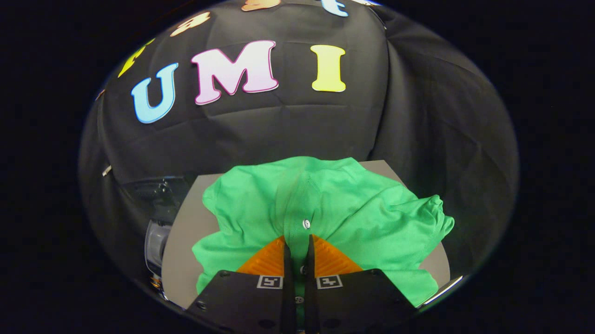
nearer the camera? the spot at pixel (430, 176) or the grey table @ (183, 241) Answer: The grey table @ (183, 241).
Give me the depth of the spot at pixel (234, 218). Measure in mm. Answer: 162 mm.
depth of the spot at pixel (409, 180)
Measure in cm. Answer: 65.1 cm.
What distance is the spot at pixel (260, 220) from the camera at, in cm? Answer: 16.2 cm.
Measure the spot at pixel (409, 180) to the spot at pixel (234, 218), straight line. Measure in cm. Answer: 80.8 cm.
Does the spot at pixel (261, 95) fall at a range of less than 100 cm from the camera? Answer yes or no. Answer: Yes.
